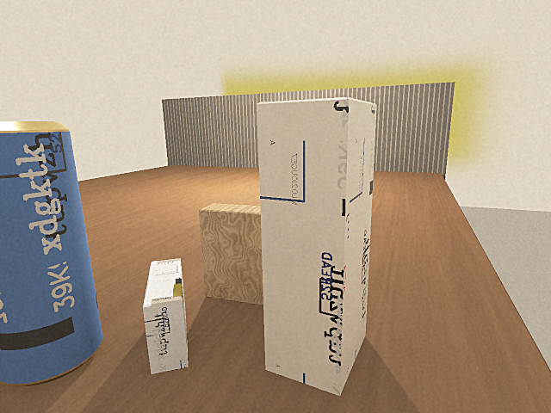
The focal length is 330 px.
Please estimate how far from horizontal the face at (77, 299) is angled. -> 90 degrees
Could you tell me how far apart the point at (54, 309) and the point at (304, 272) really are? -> 128 mm
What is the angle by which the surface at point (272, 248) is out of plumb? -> 0 degrees
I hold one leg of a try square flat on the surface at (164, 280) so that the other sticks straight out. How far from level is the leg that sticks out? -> 90 degrees
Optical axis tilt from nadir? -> 76 degrees
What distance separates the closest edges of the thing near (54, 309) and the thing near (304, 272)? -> 99 mm
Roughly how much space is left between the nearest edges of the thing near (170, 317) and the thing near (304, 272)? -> 43 mm
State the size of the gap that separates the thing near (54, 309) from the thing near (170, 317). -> 30 mm
